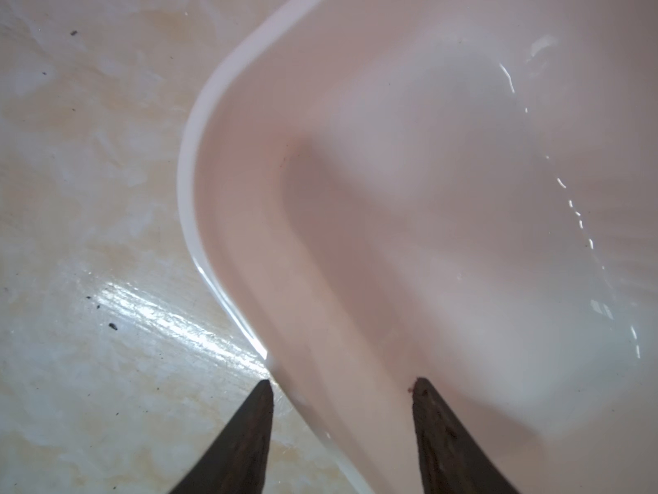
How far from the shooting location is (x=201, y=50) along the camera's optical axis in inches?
5.45

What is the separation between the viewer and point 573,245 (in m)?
0.147

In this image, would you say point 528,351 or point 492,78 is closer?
point 492,78

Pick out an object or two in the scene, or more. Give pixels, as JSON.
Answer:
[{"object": "white tray", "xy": [200, 128]}]

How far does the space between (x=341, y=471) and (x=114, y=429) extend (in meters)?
0.141

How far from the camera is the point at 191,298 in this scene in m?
0.161

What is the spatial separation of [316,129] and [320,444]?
0.174 meters

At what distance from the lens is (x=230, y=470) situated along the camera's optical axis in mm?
64

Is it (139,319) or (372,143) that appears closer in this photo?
(372,143)

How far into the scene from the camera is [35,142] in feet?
0.486

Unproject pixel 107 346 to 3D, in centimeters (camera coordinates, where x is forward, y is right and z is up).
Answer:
(16.6, -12.7, -5.3)

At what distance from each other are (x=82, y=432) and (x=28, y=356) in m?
0.052

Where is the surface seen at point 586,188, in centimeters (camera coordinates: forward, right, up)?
(14.1, 13.8, 2.9)

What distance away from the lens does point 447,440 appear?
69mm

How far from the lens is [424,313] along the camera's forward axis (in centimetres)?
15.6

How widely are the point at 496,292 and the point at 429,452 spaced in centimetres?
10.3

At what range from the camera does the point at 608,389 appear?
6.20 inches
